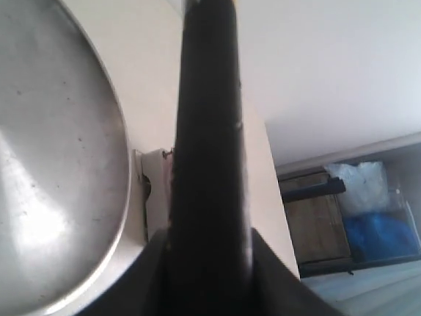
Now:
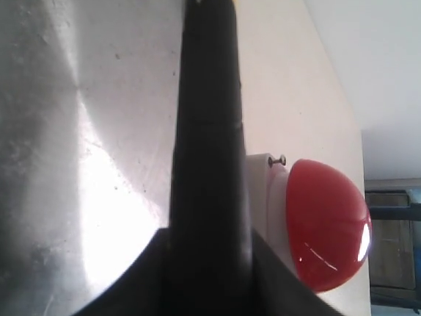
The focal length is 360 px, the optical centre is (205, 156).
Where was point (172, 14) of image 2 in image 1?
[59, 55]
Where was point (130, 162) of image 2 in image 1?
[43, 167]
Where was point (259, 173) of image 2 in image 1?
[157, 165]
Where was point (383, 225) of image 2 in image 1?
[313, 204]
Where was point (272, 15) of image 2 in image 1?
[154, 39]
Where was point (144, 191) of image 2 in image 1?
[58, 187]
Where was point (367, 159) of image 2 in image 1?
[279, 146]
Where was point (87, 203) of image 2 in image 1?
[14, 198]
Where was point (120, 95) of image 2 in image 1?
[27, 120]
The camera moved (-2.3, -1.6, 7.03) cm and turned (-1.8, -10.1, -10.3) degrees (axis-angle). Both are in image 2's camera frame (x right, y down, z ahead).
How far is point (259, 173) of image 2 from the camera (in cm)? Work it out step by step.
Same point in image 1: (157, 165)
Lens distortion: small
Corrected for the turn = (157, 165) rotated by (1.8, 10.1, 10.3) degrees = (221, 151)
Shift in x = 221 - 259 = -38 px
Pixels from centre = 221 - 205 = 16 px
Depth = (focal length * move right - pixels from centre * move ahead) / shift = (360 * (-2.3) - 16 * 7.03) / (-38) = (-828 - 112.48) / (-38) = -940.48 / (-38) = 24.7 cm
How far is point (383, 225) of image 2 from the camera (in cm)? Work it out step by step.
Same point in image 1: (313, 204)
Lens distortion: small
Corrected for the turn = (313, 204) rotated by (1.8, 10.1, 10.3) degrees = (375, 221)
Shift in x = 375 - 383 = -8 px, too small to triangulate
Estimated depth: about 340.9 cm
